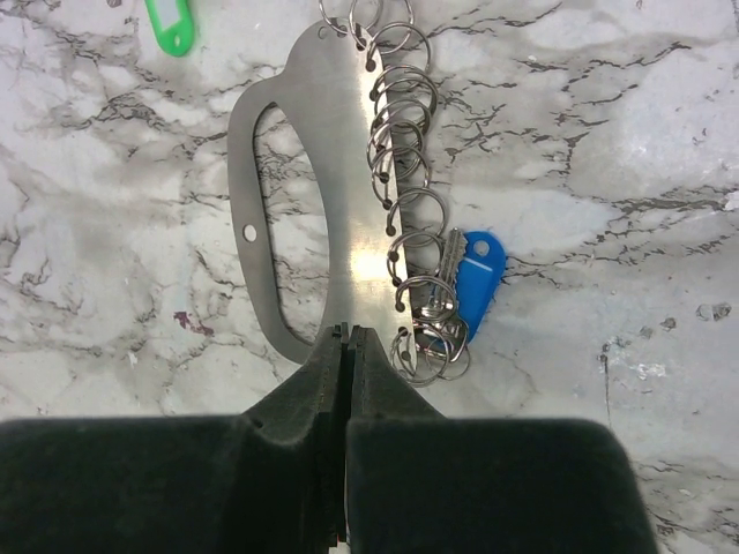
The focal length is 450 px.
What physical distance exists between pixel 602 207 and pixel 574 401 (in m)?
0.07

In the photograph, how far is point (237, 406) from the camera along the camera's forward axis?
0.23 m

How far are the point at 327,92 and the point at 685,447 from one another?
7.39 inches

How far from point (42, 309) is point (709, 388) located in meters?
0.33

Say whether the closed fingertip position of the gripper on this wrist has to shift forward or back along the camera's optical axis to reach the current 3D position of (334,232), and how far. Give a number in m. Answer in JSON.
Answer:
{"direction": "forward", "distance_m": 0.039}

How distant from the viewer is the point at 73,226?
244mm

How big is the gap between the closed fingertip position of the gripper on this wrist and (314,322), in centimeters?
5.9

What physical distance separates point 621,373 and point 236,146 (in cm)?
18.1

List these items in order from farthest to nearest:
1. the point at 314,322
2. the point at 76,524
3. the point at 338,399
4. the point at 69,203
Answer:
1. the point at 69,203
2. the point at 314,322
3. the point at 338,399
4. the point at 76,524

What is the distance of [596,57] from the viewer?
148mm

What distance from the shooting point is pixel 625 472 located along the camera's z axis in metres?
0.03

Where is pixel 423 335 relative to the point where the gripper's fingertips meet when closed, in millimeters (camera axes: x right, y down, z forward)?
(26, 3, 36)

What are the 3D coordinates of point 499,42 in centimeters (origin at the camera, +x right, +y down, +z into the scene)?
(4.4, -8.3, 15.7)

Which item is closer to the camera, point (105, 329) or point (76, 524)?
point (76, 524)

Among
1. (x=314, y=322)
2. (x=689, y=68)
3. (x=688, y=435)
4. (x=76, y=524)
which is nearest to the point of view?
(x=76, y=524)

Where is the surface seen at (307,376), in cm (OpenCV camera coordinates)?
(-1.4, 2.1, 10.0)

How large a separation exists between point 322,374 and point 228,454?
0.07 m

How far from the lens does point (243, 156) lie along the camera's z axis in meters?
0.20

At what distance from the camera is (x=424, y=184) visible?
0.576ft

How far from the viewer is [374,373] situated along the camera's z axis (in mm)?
102

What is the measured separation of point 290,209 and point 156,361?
11.9 cm

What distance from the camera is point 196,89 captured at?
20.1cm

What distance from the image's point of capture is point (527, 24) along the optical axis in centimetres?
15.3

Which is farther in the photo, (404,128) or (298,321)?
(298,321)

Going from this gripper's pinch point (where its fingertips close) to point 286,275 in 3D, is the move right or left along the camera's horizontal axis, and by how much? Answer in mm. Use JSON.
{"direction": "left", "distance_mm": 33}

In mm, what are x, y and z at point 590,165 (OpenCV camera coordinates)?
(75, -40, 155)

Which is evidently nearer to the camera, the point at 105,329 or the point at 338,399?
the point at 338,399
